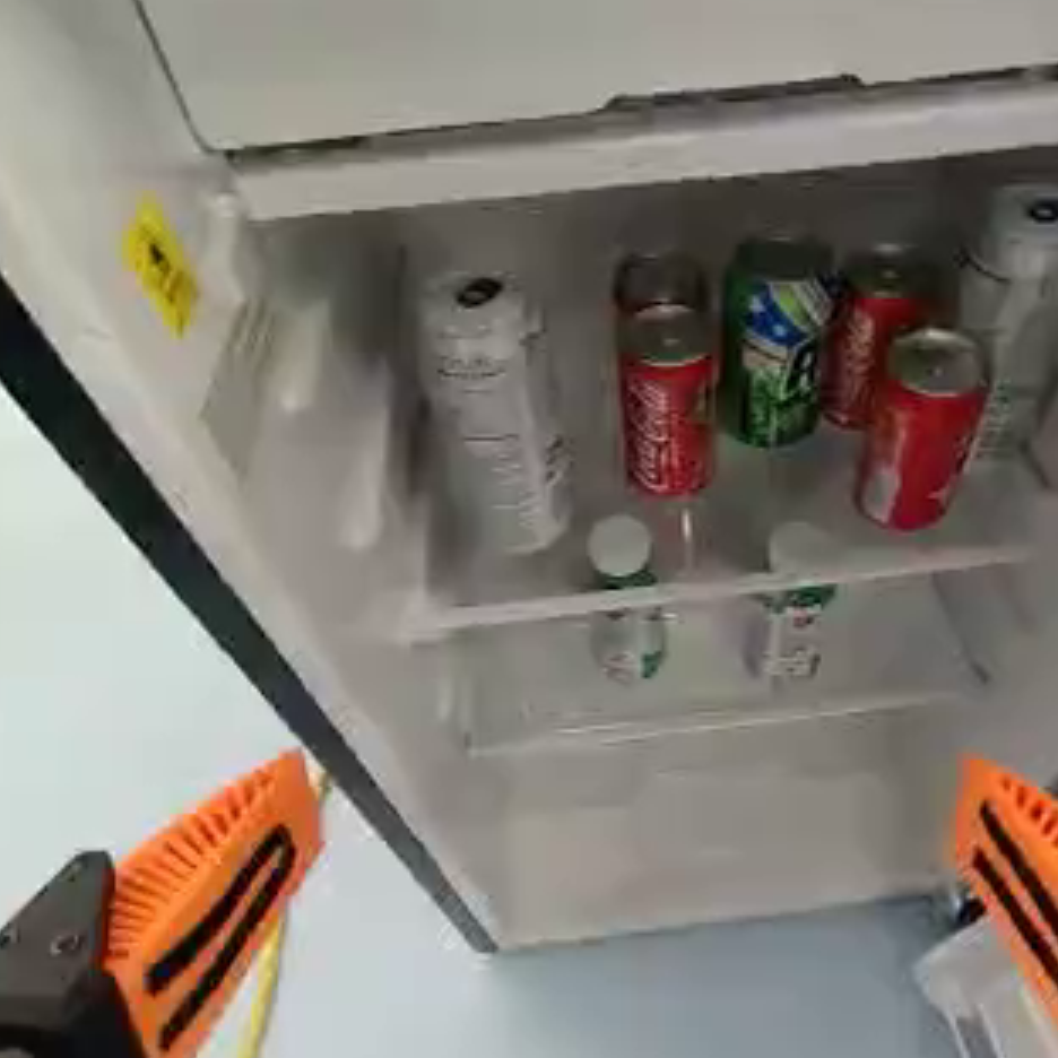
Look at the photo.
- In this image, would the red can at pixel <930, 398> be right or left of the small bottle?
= right
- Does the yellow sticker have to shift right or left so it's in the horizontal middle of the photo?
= right
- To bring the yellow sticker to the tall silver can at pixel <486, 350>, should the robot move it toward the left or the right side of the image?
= right
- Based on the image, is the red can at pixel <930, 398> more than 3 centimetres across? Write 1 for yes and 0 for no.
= 1
